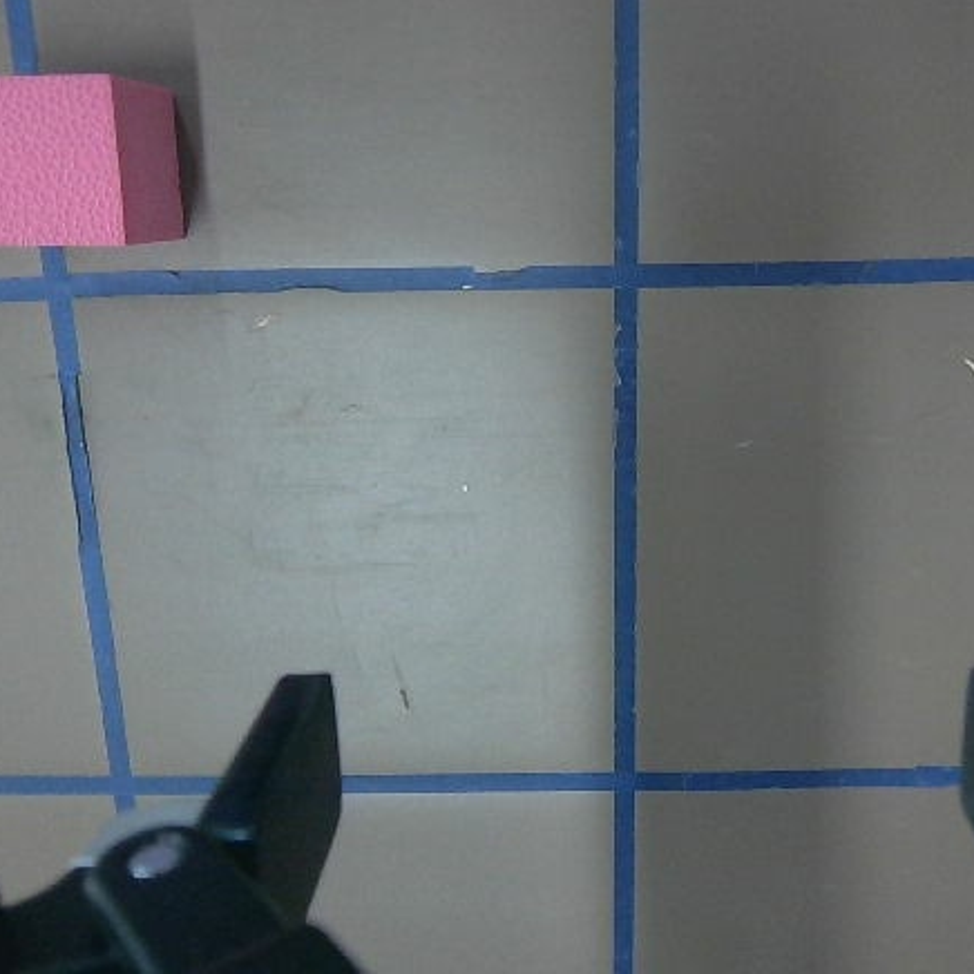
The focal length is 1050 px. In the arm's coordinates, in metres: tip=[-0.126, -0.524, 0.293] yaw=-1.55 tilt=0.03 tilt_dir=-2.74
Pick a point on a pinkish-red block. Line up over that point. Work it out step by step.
Pinkish-red block: pixel (61, 159)
Going straight down, the gripper lands at: (610, 367)
Error right in the picture ≈ -0.194 m
Error up in the picture ≈ 0.087 m
Picture right, in the arm's axes = (cos(yaw), sin(yaw)) = (cos(-1.55), sin(-1.55)) = (0.021, -1.000)
Picture up, in the arm's axes = (-sin(yaw), cos(yaw)) = (1.000, 0.021)
Move = error right × picture right + error up × picture up = -0.194 × (0.021, -1.000) + 0.087 × (1.000, 0.021) = (0.083, 0.196) m
Goal = tip + move = (-0.126, -0.524) + (0.083, 0.196) = (-0.043, -0.328) m
Length of the move = √(0.083² + 0.196²) = 0.213 m
Already lined up (within 0.02 m)? 0.213 ≥ 0.02, so no
